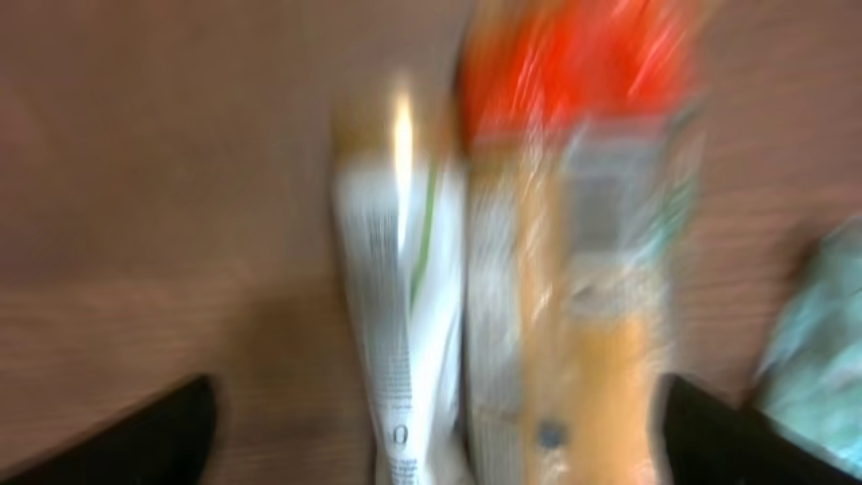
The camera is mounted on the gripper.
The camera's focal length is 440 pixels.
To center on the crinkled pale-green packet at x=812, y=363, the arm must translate right.
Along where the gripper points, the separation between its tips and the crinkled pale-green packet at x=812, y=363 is 0.072 m.
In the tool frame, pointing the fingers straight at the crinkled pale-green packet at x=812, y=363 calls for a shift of 0.161 m to the right and 0.053 m down.
